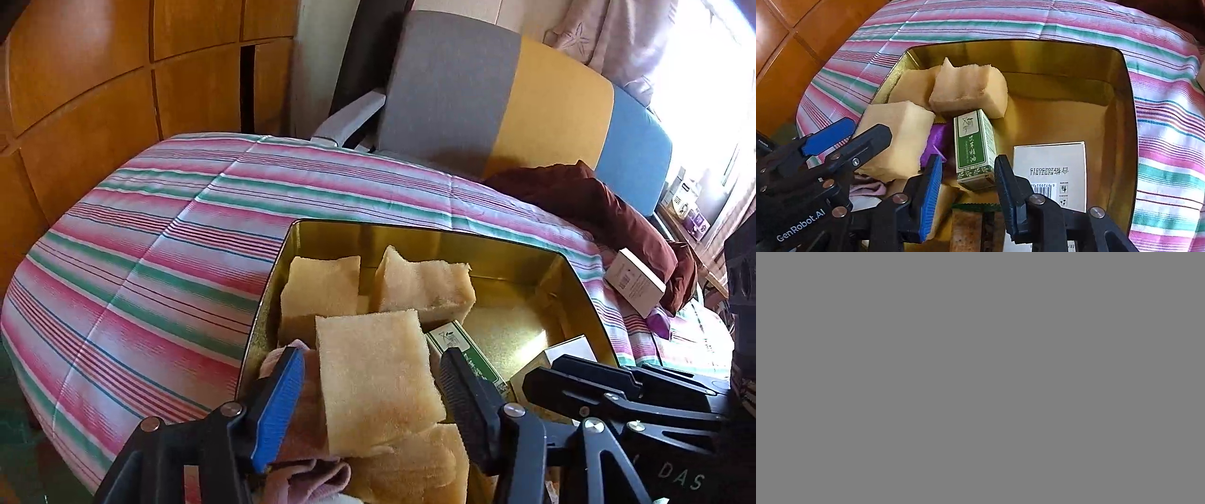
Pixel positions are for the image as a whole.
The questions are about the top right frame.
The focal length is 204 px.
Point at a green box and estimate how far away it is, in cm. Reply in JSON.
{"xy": [974, 156], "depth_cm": 17.0}
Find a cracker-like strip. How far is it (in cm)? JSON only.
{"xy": [964, 249], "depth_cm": 13.6}
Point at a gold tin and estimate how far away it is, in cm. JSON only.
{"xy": [1017, 45], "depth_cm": 21.3}
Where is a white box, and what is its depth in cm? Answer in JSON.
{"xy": [1050, 173], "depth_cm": 11.6}
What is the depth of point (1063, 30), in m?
0.26
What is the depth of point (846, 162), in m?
0.10
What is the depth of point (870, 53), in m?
0.43
